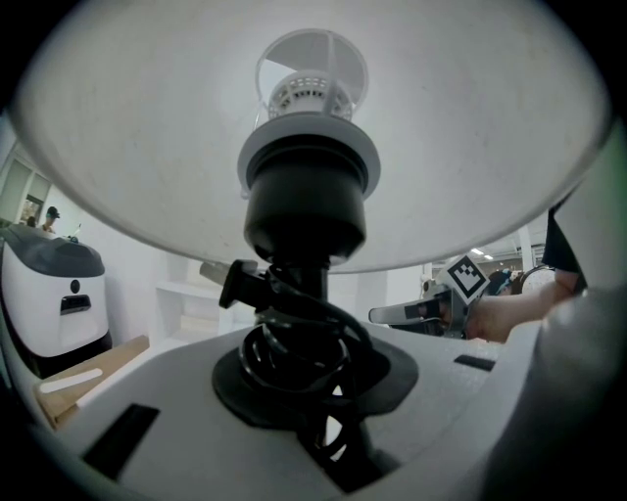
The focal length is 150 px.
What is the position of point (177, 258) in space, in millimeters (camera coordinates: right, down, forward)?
(-581, 40, 500)

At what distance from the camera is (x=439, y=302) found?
0.585 feet

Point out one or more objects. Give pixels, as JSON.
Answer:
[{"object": "shade", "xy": [469, 126]}]

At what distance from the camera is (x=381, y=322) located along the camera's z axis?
209 mm

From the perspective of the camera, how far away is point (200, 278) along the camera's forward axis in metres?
0.618

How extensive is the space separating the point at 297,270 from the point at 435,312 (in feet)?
0.764

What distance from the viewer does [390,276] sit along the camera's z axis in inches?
27.26

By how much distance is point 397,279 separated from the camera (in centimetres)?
104.4

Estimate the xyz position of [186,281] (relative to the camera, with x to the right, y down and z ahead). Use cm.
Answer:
(-62.6, 15.8, 58.9)

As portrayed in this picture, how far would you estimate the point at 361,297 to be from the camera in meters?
0.841

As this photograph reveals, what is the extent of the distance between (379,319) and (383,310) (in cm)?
1.6

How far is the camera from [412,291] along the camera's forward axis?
1.095 metres

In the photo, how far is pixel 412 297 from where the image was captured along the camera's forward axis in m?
1.084
